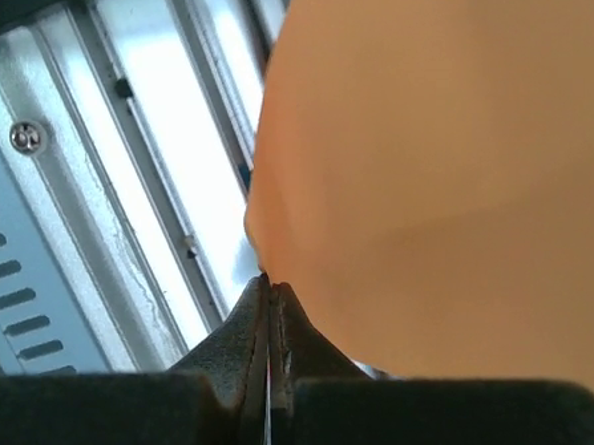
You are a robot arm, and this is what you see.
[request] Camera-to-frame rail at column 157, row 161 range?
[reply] 6.5 inches.
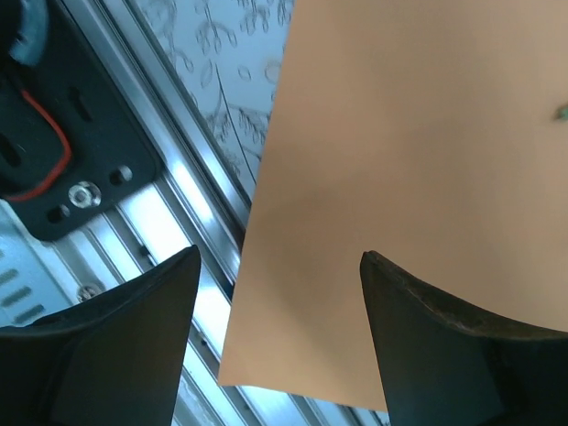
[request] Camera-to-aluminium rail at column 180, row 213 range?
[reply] 7.0 inches.
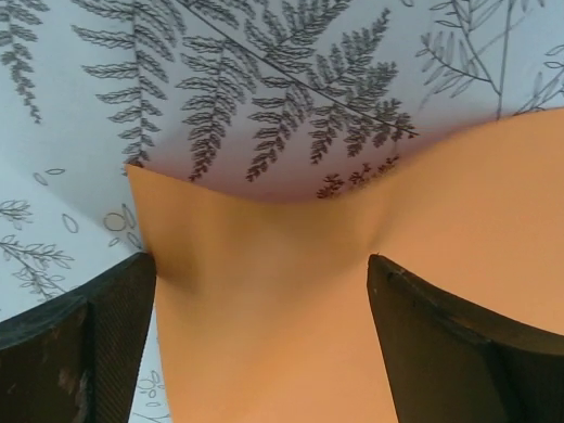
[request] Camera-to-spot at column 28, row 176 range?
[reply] 4.8 inches.
